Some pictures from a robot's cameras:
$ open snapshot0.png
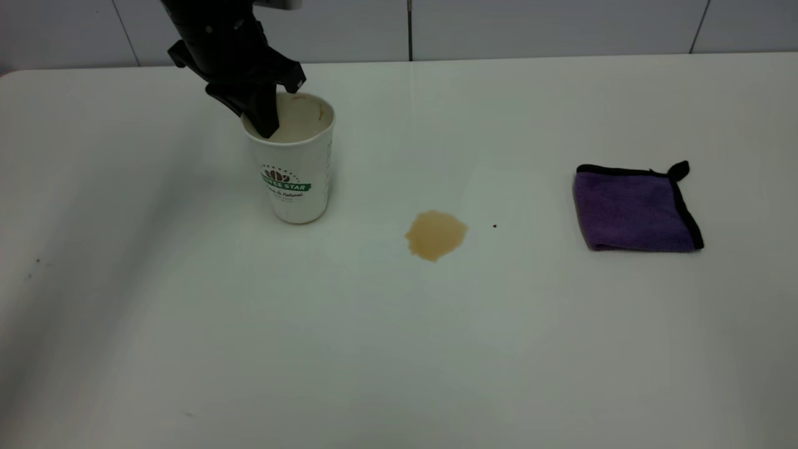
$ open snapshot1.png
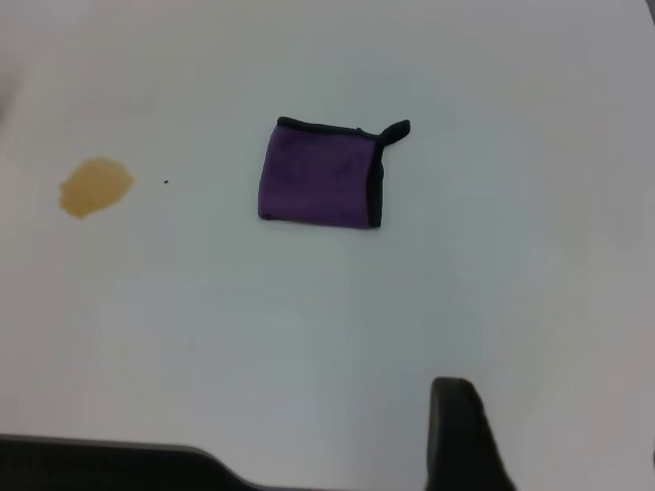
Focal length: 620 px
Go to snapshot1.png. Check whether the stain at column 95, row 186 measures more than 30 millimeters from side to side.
Yep.
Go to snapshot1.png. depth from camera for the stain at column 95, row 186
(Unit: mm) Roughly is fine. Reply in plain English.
593 millimeters, roughly.
